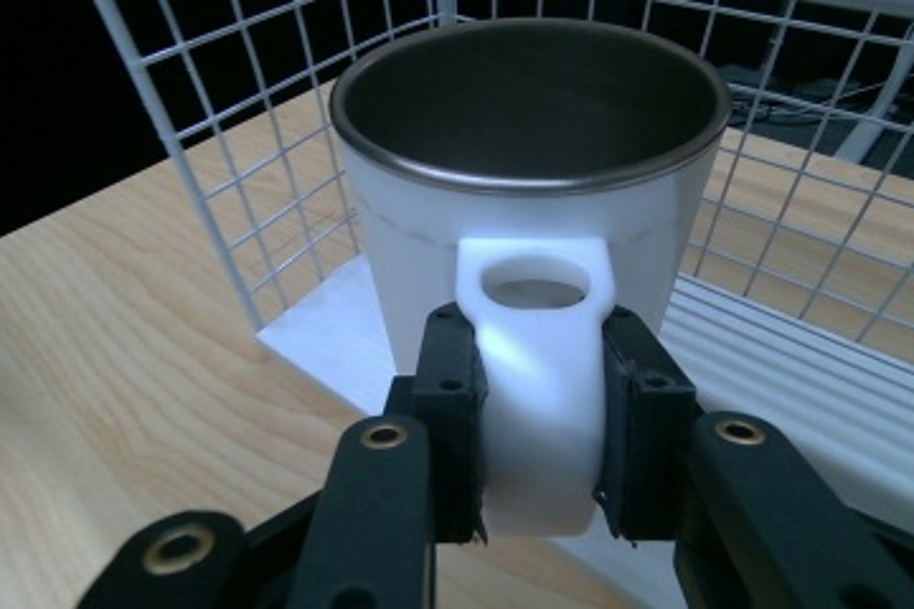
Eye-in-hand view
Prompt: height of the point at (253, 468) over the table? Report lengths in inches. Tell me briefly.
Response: Relative to the table, the height of the point at (253, 468) is 0.0 in.

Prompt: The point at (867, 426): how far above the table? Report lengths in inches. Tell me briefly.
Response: The point at (867, 426) is 0.6 in above the table.

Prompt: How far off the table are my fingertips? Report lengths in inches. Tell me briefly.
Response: The fingertips are 4.8 in off the table.

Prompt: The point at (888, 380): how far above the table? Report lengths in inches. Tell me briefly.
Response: The point at (888, 380) is 0.6 in above the table.

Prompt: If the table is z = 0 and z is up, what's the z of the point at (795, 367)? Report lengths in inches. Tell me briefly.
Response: Measured up from the table, the point at (795, 367) is at 0.6 in.

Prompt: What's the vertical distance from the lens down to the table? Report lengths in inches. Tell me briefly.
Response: The lens's height over the table is 8.2 in.

